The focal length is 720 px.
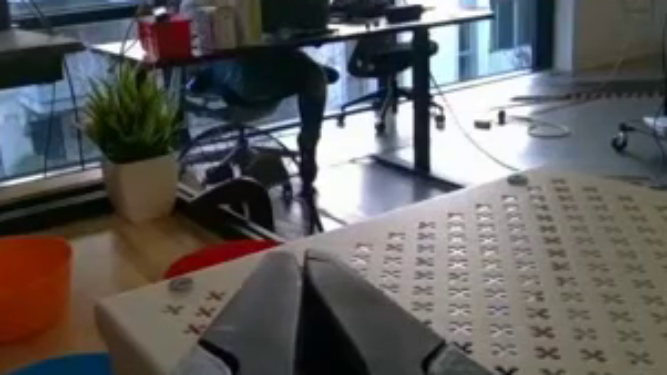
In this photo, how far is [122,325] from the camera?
224 mm

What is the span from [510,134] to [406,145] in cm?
58.1

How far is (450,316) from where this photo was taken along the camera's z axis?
8.96 inches

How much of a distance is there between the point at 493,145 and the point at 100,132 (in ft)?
11.178

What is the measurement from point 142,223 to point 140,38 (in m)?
1.896

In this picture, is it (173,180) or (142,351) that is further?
(173,180)

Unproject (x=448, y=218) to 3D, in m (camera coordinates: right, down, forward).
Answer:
(0.045, 0.012, 0.301)

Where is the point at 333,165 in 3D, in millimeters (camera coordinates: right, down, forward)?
(-14, -120, 3792)

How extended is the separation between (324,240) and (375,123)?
402.7 cm

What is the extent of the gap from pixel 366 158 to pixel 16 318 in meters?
3.410

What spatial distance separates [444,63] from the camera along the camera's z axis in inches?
195.21

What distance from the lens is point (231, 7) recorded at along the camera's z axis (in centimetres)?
251.5

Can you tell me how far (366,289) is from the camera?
9.2 cm

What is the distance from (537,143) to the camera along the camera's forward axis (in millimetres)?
3958

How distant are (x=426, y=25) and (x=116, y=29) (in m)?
1.583

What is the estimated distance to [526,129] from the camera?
4.176 meters

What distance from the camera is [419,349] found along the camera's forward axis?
76 mm

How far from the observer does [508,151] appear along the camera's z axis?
3.823m

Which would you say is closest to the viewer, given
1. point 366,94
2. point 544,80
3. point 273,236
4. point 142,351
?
point 142,351

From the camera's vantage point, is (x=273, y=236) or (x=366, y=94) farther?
(x=366, y=94)

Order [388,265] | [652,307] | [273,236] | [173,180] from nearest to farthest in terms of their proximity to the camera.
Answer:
[652,307], [388,265], [273,236], [173,180]

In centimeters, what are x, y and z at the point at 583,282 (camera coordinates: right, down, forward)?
(7.9, 3.0, 24.5)

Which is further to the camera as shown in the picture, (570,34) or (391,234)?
(570,34)
